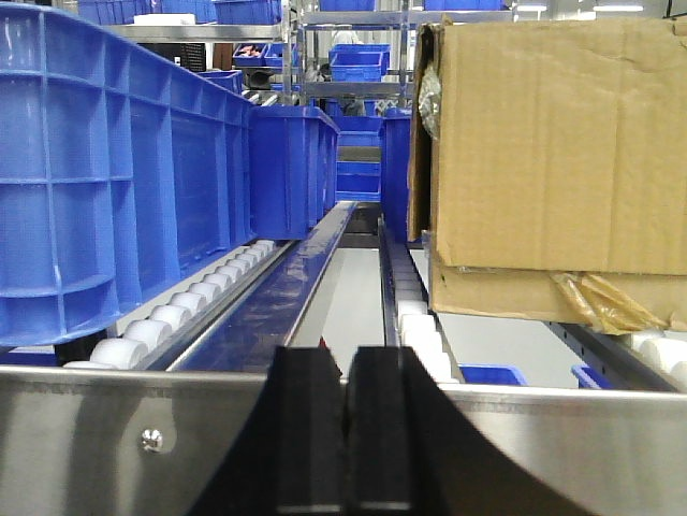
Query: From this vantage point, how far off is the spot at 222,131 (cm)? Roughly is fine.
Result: Looks like 53 centimetres.
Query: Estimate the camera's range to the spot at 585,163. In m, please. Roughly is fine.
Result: Roughly 0.34 metres from the viewpoint.
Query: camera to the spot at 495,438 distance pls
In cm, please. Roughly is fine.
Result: About 21 centimetres from the camera.
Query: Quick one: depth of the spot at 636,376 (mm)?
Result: Somewhere near 310 millimetres.
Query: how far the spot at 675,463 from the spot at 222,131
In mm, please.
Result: approx 454 millimetres
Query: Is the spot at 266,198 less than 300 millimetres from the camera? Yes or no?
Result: no
